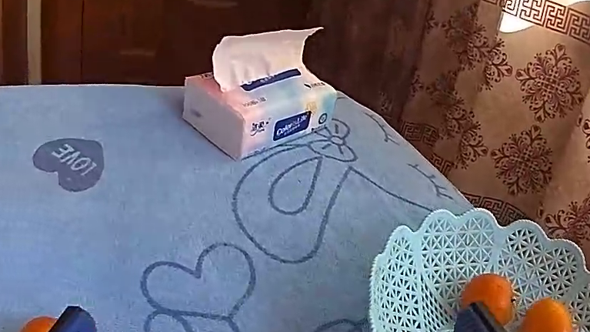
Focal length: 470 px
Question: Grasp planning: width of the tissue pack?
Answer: 13.4 centimeters

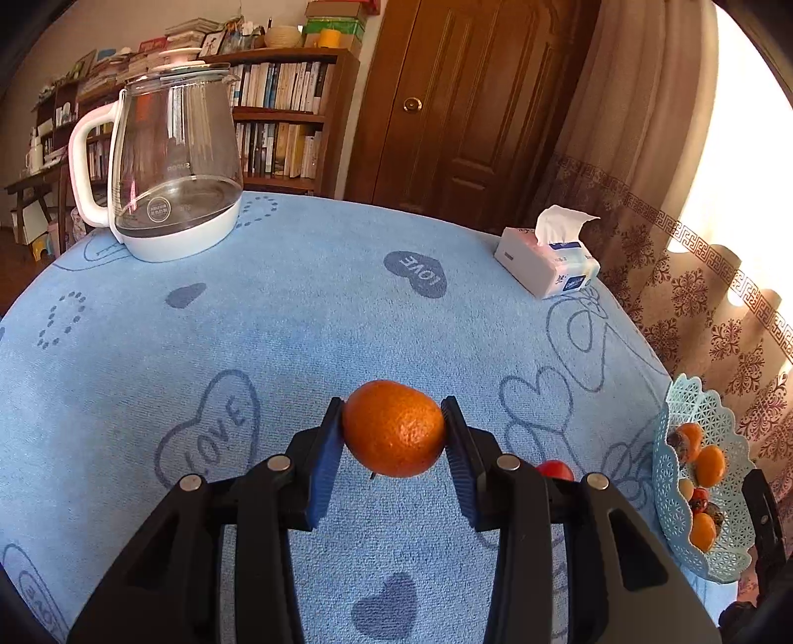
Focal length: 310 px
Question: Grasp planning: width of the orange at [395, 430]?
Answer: 3.8 centimeters

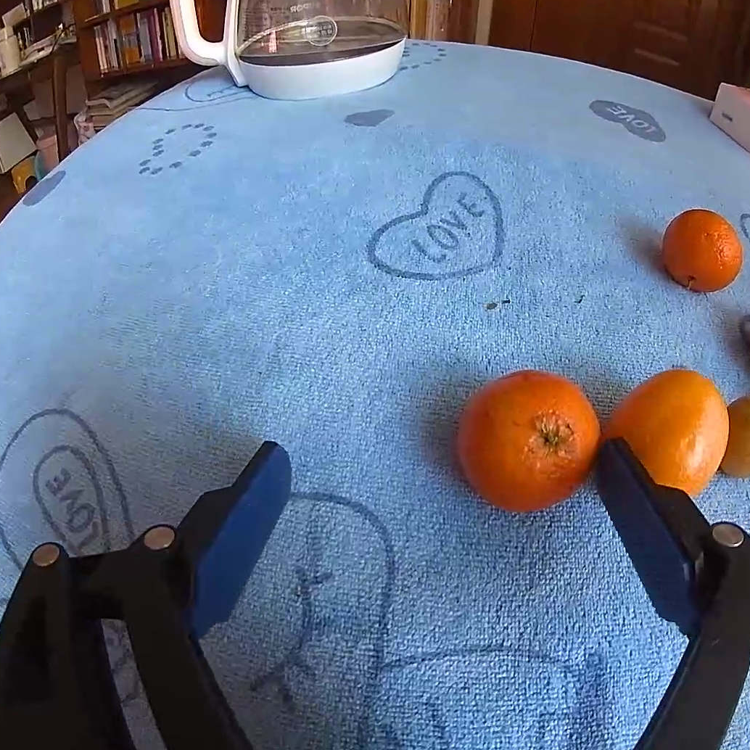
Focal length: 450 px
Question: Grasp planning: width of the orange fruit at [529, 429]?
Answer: 3.8 centimeters

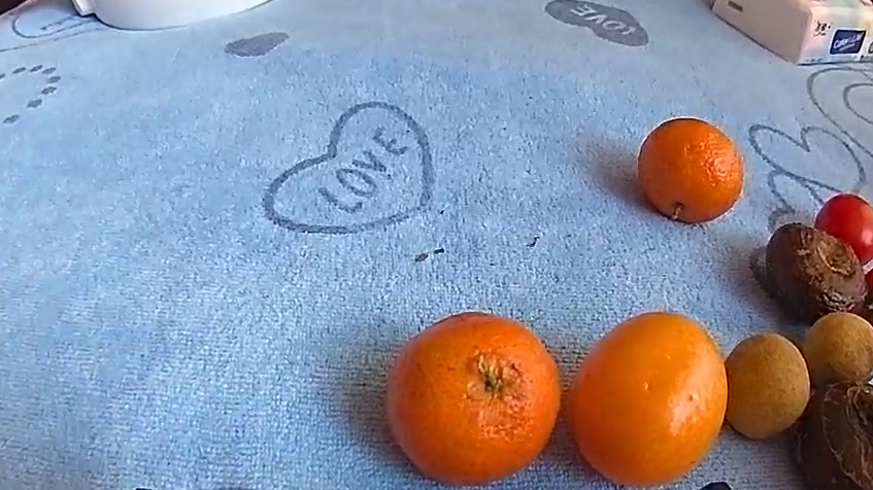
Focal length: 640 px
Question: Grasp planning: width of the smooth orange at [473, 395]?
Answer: 3.8 centimeters

